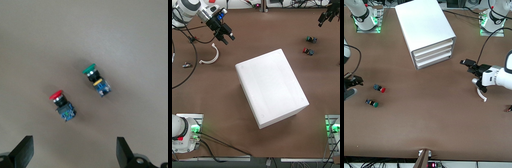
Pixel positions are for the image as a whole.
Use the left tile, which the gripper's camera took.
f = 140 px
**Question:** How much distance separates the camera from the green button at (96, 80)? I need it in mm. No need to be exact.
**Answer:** 334

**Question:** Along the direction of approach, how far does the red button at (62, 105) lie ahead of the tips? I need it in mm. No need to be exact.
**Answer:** 202

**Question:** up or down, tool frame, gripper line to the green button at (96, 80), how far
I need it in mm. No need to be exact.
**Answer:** up 58

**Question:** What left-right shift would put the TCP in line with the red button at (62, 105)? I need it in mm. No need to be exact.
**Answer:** left 47

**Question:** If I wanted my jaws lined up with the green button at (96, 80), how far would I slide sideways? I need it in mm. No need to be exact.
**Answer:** right 38

